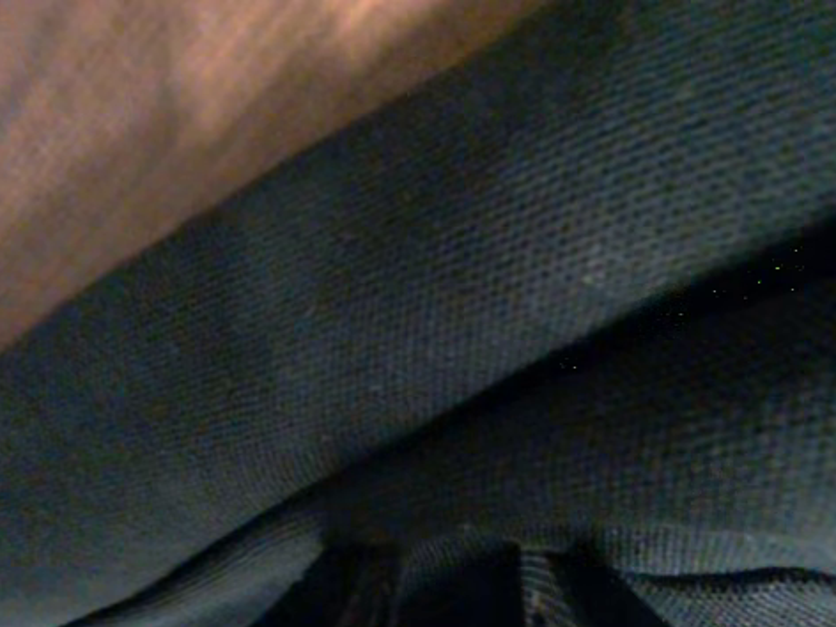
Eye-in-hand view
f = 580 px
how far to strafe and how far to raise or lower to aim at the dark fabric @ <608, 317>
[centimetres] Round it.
right by 2, up by 4

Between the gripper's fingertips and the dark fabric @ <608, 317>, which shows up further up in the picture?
the dark fabric @ <608, 317>

